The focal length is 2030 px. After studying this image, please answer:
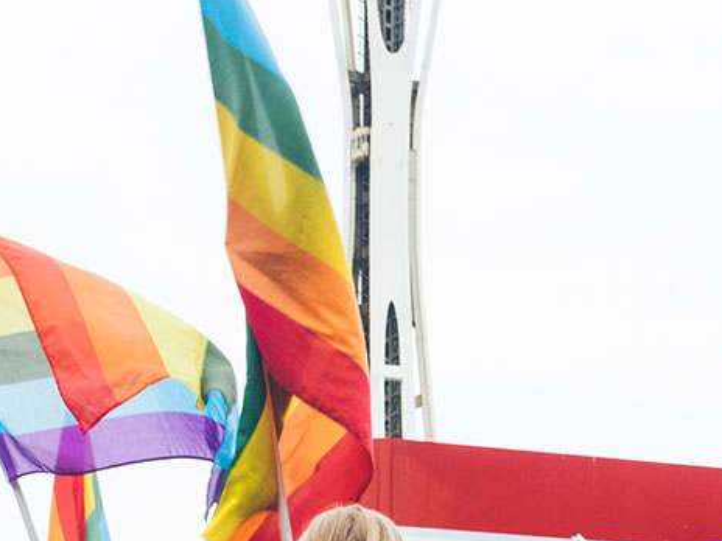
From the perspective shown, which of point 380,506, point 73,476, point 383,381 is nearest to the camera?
point 73,476

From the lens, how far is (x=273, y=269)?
909cm

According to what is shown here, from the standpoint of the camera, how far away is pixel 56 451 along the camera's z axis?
1024 centimetres

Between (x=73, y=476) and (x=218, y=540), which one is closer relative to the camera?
(x=218, y=540)

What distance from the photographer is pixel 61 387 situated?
10087 millimetres

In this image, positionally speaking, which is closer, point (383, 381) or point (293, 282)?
point (293, 282)

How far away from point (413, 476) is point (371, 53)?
31.5 meters

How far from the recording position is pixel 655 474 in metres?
15.4

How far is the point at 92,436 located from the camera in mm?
10410

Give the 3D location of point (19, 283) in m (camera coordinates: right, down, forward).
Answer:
(-1.69, 0.07, 10.39)

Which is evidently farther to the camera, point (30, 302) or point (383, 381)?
point (383, 381)

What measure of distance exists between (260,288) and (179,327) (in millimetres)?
2001

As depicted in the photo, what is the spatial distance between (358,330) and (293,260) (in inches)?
23.6

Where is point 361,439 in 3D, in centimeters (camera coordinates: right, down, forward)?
(1, 75, 907)

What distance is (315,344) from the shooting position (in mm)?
9018

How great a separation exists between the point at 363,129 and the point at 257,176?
35.8 m

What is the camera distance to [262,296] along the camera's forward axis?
899 centimetres

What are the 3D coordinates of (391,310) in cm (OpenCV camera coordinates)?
(65, 83, 4272)

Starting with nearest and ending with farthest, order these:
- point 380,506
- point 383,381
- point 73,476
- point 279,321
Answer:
point 279,321 < point 73,476 < point 380,506 < point 383,381

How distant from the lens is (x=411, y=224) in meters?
43.3

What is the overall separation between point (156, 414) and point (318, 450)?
5.23 ft

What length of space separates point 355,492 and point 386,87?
121ft

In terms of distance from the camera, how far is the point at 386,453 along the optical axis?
15.0 metres
